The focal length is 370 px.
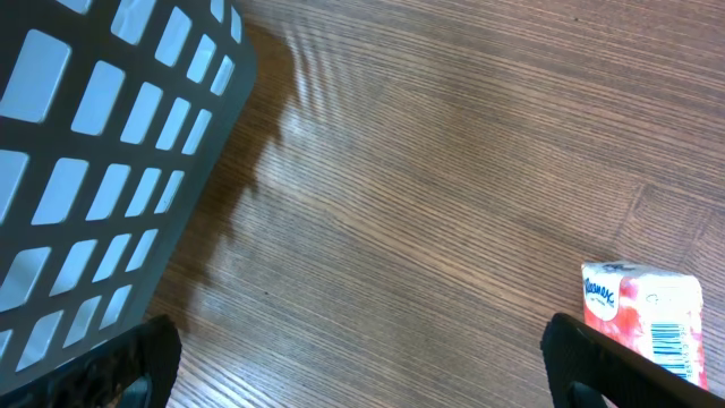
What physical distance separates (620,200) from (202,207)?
0.875 ft

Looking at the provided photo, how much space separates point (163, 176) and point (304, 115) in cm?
9.7

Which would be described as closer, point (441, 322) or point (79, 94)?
point (79, 94)

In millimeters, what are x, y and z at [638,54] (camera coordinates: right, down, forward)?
(161, -88, 214)

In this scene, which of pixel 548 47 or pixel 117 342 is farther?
pixel 548 47

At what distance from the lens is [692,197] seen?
0.207m

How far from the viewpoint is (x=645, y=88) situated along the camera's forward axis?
8.37 inches

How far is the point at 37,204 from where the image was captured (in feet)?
0.417

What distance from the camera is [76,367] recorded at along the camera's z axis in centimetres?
6.6

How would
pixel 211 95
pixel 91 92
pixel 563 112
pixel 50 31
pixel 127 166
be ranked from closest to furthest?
1. pixel 50 31
2. pixel 91 92
3. pixel 127 166
4. pixel 211 95
5. pixel 563 112

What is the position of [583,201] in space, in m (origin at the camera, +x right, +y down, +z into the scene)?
(0.131, -0.002, 0.216)

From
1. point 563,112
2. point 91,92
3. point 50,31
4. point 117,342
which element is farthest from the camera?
point 563,112

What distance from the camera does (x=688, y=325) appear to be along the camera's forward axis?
0.158 meters

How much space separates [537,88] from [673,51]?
0.252ft

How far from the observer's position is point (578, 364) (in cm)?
8.0

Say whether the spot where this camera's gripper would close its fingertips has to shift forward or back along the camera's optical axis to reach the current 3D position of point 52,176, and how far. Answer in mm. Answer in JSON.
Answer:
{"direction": "forward", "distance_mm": 32}

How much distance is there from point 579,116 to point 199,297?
27.3 centimetres

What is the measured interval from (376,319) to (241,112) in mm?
166

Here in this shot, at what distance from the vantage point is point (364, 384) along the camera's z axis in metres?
0.235

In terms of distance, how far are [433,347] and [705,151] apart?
0.634ft

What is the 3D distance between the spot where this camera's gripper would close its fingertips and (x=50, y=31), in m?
0.124

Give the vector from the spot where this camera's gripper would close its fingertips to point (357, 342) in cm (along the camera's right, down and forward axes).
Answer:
(-0.3, 5.5, 14.1)

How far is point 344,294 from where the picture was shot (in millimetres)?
239

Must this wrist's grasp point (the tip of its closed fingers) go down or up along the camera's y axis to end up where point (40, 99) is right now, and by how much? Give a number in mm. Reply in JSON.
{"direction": "up", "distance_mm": 66}

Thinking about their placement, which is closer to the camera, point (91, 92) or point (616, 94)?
point (91, 92)

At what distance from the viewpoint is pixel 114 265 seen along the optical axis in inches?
7.28

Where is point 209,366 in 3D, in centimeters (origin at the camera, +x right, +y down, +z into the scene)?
(-10.7, 11.2, 25.3)
